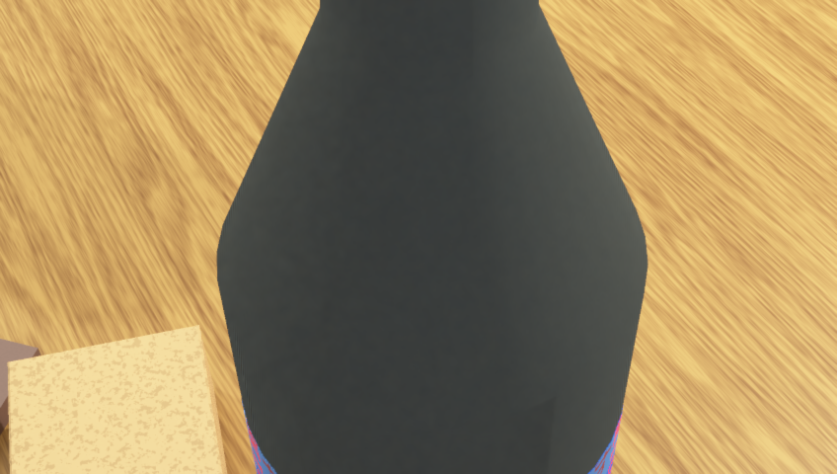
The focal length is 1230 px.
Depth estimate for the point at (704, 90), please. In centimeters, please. 52.6 centimeters
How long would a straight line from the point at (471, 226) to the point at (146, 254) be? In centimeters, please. 30.9 centimeters
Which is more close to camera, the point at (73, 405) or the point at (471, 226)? the point at (471, 226)
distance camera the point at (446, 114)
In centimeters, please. 17.1 centimeters
